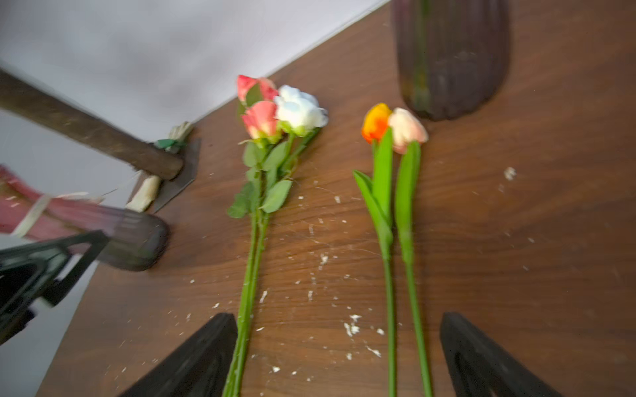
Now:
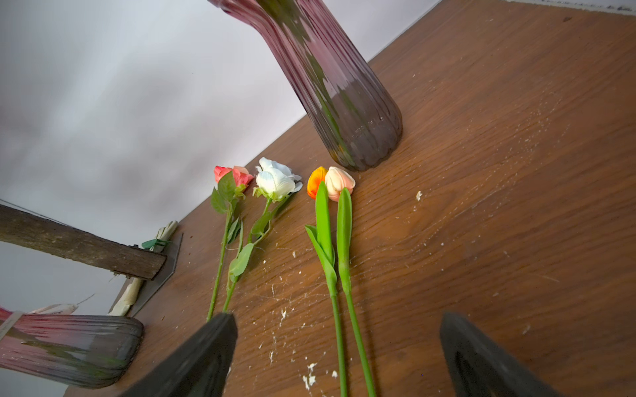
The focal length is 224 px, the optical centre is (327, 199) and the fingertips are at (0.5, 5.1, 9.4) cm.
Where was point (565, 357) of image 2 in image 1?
out of view
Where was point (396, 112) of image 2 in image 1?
[508, 46]
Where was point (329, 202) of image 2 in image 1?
[392, 154]
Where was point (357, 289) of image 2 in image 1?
[414, 259]
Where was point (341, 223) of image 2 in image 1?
[405, 184]
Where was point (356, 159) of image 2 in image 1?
[437, 105]
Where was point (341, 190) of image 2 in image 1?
[410, 142]
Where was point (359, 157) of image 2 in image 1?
[443, 102]
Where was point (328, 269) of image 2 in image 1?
[383, 229]
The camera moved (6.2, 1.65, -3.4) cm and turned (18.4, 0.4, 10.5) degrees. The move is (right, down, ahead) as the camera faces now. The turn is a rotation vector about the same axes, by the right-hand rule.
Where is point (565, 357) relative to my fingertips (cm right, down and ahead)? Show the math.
Match in image 1: out of view, so can't triangulate
Depth ≈ 11.9 cm
Right of the camera ≈ 12.8 cm
Down from the camera ≈ 7.9 cm
Offset = (right, down, depth) - fingertips = (12.8, 7.9, 11.9) - (0.5, 5.1, 9.4) = (12.3, 2.8, 2.5) cm
If I closed now, would that point be between the fingertips? no
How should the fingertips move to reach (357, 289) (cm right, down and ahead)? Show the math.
Match in image 1: (414, 259)
Lens distortion: small
With the camera's turn undone = (414, 259) rotated by (-18.4, -0.4, -10.5) degrees = (442, 325)
Shift in x = 442 - 357 = 85 px
Pixels from centre = 442 - 327 = 115 px
Depth = (focal length · move right - pixels from centre · move ahead) / shift = (224 · 6.2 - 115 · (-3.4)) / 85 = (1388.8 - (-391)) / 85 = 1779.8 / 85 = 20.9 cm
Right of the camera ≈ 2.8 cm
Down from the camera ≈ 7.9 cm
Offset = (right, down, depth) - fingertips = (2.8, 7.9, 20.9) - (0.5, 5.1, 9.4) = (2.3, 2.8, 11.5) cm
If I closed now, would that point be between the fingertips? no
